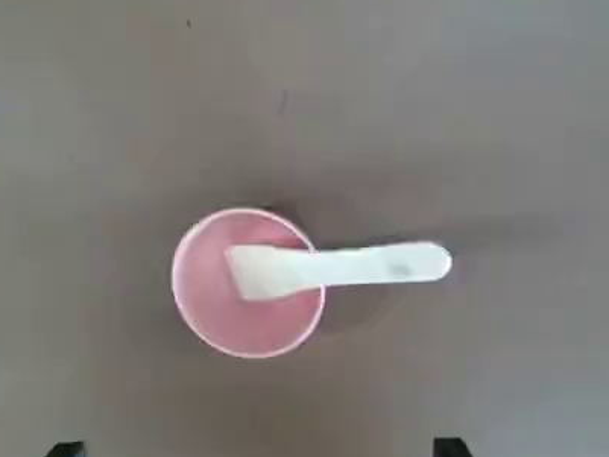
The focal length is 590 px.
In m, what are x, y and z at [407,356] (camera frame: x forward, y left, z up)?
(0.501, -0.088, -0.109)

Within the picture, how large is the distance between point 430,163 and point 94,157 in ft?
0.928

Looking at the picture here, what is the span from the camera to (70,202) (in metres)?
0.520

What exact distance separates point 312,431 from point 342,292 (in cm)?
13.9

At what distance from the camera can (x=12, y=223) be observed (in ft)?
1.755

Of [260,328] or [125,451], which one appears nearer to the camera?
[260,328]

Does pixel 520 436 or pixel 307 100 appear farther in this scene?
pixel 520 436

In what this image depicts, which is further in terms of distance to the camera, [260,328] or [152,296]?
[152,296]

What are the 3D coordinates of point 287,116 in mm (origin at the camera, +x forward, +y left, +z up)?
(471, 14, 90)

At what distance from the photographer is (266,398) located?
533 millimetres

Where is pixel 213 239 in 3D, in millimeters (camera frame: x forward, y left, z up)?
(474, 74, -9)

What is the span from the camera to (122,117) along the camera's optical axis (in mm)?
494

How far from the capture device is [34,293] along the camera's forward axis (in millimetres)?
548

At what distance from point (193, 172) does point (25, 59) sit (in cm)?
17.3

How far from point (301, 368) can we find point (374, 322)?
0.079 m

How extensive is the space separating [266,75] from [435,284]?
21.7 cm

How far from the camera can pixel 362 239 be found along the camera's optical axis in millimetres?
484

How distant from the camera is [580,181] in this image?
44.5cm

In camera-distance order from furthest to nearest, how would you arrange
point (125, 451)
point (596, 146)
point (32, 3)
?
point (125, 451), point (32, 3), point (596, 146)

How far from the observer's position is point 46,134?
0.509 m

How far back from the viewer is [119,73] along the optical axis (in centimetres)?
48.6

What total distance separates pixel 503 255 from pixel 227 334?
229 mm

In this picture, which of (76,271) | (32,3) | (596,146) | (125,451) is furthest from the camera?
(125,451)
